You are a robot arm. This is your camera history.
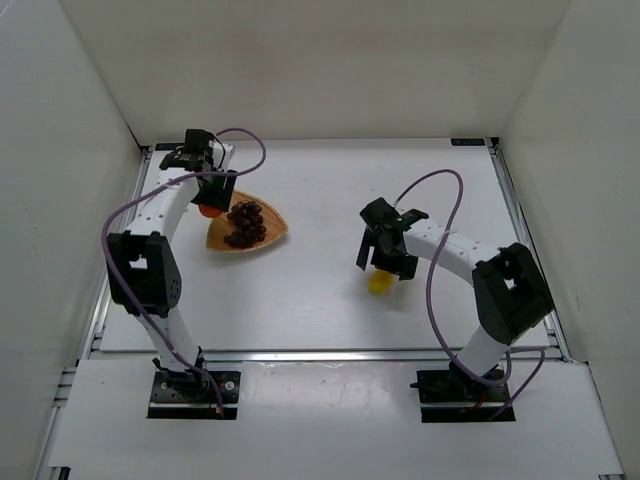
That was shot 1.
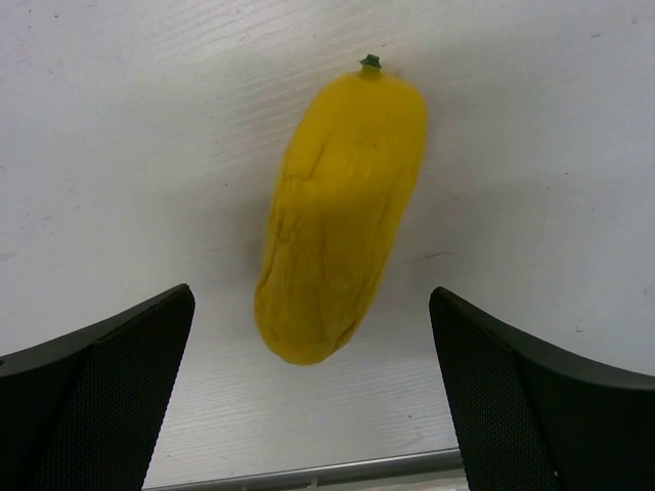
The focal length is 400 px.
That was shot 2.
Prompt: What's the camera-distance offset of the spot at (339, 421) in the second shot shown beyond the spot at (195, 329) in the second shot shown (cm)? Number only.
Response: 3.9

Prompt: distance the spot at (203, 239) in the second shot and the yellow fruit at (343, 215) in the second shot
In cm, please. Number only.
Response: 8.4

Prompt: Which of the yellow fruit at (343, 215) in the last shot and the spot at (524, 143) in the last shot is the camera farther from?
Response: spot at (524, 143) in the last shot

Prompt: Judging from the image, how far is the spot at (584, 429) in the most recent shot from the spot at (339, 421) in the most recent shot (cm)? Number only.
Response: 20.8

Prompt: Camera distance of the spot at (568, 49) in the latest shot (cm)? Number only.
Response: 13.6

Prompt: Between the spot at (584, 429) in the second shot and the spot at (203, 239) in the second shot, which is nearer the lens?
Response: spot at (584, 429) in the second shot

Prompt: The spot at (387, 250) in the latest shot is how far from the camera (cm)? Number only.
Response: 14.2

